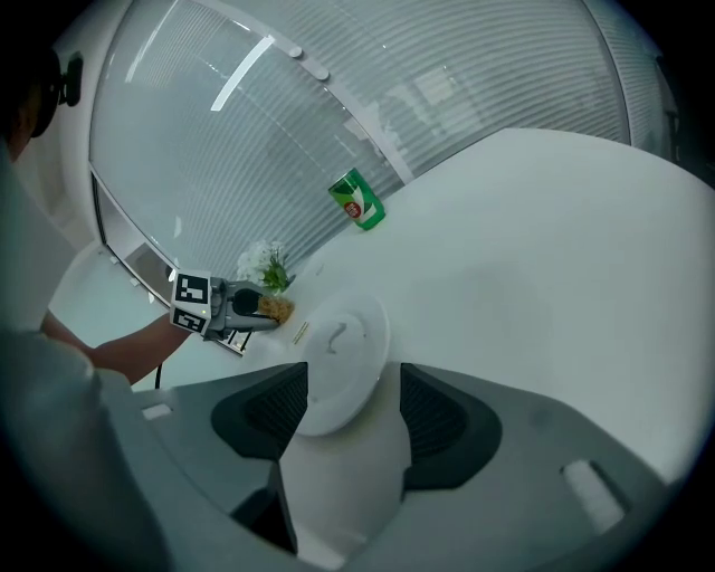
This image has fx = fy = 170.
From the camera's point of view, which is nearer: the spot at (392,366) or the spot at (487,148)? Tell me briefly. I'd say the spot at (392,366).
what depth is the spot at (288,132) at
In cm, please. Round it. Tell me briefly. It's about 33 centimetres away.
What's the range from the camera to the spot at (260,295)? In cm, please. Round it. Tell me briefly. It's about 32 centimetres away.
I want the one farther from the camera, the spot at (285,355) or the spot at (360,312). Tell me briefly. Farther: the spot at (285,355)
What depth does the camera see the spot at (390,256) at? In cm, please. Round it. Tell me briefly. Its depth is about 21 centimetres.
